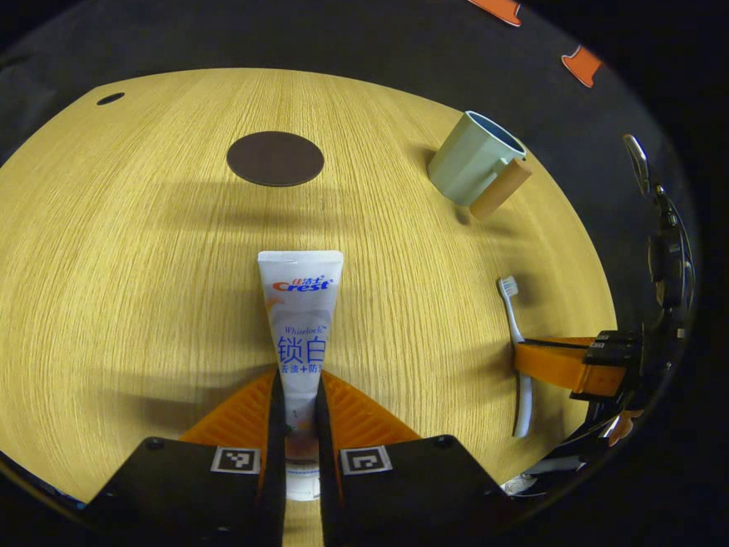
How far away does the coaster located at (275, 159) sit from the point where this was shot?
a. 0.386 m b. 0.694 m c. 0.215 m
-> c.
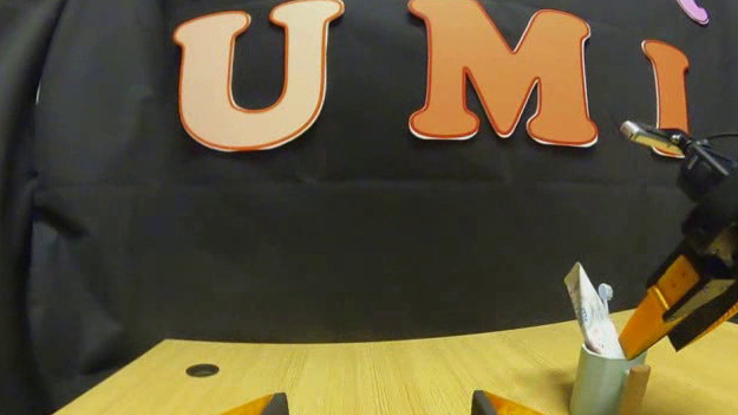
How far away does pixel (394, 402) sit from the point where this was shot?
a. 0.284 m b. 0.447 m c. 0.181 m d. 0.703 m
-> b.
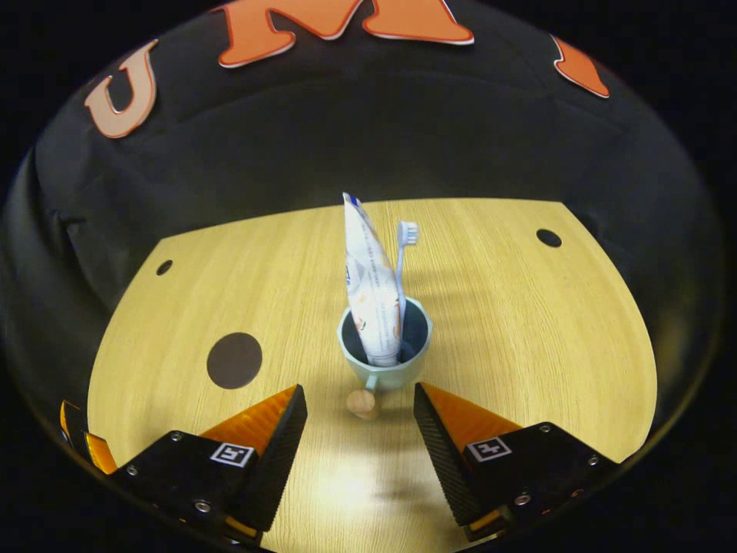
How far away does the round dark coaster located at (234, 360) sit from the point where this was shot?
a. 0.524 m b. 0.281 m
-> b.
